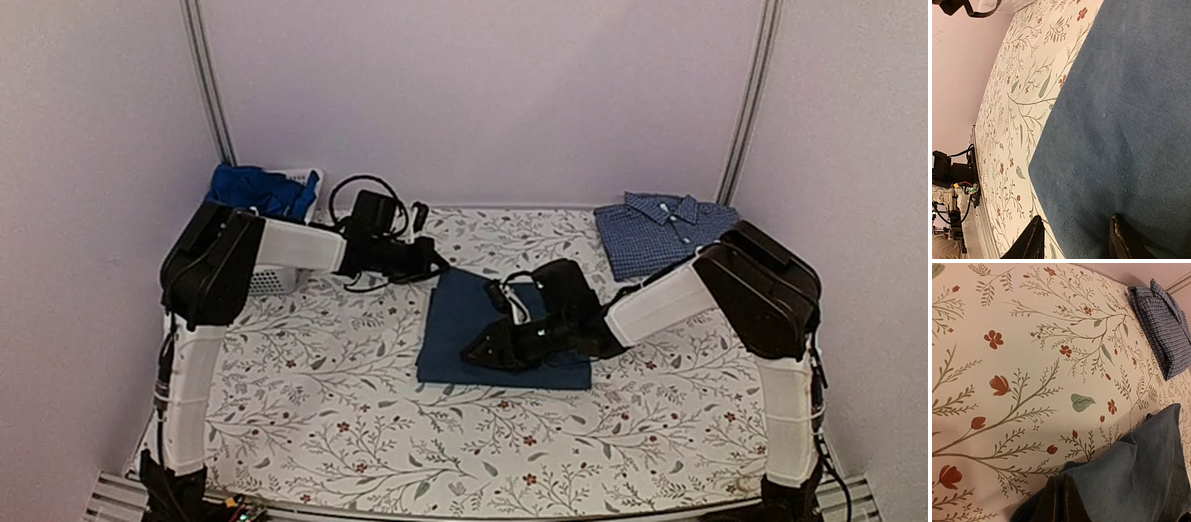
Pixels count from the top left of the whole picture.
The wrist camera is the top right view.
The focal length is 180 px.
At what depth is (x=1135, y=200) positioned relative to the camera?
0.272 ft

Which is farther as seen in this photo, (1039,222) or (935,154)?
(935,154)

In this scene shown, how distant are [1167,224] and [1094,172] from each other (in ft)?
0.185

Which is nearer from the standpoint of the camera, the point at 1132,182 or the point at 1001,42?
the point at 1132,182

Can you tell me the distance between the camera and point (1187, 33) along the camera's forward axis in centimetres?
6.8

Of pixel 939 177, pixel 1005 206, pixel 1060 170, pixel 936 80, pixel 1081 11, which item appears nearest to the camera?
pixel 1060 170

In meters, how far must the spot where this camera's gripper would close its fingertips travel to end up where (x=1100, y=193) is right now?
0.023

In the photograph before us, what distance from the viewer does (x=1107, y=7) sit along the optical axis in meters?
0.129

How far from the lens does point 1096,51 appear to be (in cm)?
13.3

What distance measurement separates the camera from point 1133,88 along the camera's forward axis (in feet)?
0.317

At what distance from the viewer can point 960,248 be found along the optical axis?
6.674 ft

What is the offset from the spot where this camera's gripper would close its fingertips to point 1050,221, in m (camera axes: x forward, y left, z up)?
(0.059, 0.019, -0.031)

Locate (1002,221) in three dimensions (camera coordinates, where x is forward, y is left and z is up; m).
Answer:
(0.261, 0.097, -0.148)

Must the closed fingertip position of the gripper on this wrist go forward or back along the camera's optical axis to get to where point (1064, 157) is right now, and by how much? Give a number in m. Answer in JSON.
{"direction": "forward", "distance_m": 0.052}

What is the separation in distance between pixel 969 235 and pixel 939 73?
559mm

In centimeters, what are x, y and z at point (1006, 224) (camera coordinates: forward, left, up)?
(24.6, 8.5, -14.3)

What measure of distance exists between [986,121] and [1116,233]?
428mm

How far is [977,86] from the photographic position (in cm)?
57.1

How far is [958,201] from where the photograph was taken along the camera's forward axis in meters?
0.865

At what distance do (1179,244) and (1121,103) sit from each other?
0.268 ft

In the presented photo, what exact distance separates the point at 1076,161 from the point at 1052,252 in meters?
0.098

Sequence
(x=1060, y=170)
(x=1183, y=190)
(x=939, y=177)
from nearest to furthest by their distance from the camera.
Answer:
(x=1183, y=190)
(x=1060, y=170)
(x=939, y=177)

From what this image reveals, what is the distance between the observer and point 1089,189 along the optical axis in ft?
0.372

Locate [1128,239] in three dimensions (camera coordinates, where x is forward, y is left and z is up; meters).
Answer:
(0.064, -0.027, -0.046)

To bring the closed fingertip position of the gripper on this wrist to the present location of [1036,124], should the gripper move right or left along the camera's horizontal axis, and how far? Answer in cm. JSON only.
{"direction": "left", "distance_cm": 3.5}

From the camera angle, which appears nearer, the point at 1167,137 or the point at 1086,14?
the point at 1167,137

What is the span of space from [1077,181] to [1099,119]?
45mm
